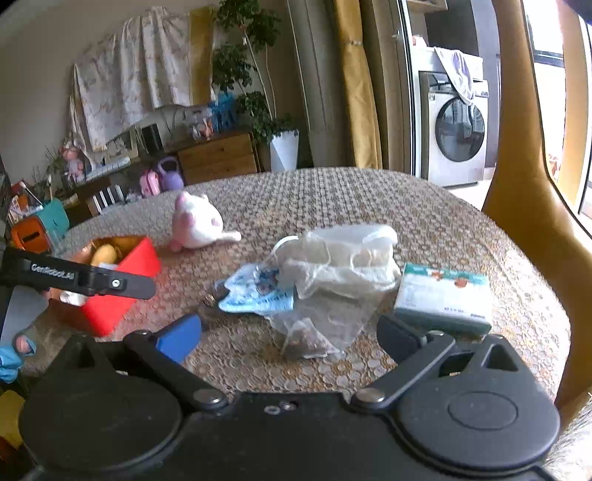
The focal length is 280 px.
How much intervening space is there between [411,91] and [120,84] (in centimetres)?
196.8

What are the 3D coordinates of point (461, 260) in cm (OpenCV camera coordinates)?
(24.9, 1.1, 34.9)

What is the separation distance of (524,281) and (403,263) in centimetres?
19.1

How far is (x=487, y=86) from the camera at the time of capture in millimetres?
1316

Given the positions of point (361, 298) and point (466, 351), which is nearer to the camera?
point (466, 351)

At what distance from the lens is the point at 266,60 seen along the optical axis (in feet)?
5.087

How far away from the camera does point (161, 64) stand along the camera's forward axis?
1452mm

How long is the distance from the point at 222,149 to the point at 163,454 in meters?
1.862

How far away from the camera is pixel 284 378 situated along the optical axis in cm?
25.2

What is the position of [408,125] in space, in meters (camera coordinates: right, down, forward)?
(0.696, -0.752, 1.413)

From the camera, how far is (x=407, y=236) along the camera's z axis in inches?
16.56

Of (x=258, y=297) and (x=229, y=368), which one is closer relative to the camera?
(x=229, y=368)

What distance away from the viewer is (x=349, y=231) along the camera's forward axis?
13.79 inches

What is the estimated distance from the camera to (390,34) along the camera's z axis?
1122mm

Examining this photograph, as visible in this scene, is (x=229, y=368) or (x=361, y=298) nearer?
(x=229, y=368)

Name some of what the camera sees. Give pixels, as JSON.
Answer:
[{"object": "clear plastic bag", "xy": [333, 281]}]

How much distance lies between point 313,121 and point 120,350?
188.1 cm

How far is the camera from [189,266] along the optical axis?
17.50 inches
